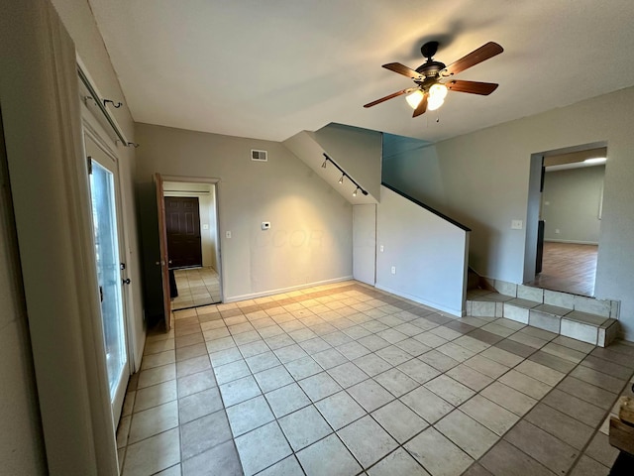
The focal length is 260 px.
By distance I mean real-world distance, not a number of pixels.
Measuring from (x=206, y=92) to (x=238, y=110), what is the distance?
0.48 metres

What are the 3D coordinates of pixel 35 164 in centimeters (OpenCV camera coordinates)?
(-80, -21, 74)

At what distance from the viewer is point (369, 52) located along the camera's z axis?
2033mm

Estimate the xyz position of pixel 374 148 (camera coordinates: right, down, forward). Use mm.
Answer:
(1014, -1568, 4559)

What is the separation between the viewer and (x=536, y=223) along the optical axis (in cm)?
376

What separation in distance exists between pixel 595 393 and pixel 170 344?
160 inches

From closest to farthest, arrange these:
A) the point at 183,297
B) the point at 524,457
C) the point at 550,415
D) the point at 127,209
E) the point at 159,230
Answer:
the point at 524,457, the point at 550,415, the point at 127,209, the point at 159,230, the point at 183,297

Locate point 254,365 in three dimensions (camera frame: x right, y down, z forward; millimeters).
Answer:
(-624, 1262, 2584)

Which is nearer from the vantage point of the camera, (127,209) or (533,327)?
(127,209)

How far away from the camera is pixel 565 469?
4.99 ft

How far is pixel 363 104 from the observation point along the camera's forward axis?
9.87 ft

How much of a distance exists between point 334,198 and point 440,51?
3269 mm

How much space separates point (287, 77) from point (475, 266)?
12.9ft

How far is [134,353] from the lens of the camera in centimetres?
245

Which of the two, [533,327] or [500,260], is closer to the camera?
[533,327]

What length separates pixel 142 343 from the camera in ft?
9.39

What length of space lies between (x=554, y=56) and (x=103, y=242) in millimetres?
3984

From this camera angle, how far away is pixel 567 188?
8008 mm

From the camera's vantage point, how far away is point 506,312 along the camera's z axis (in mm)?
3580

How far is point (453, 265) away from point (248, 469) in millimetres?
3298

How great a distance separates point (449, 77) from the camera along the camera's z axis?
98.5 inches

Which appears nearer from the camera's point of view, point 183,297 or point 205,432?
point 205,432

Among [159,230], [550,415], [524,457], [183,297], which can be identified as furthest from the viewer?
[183,297]
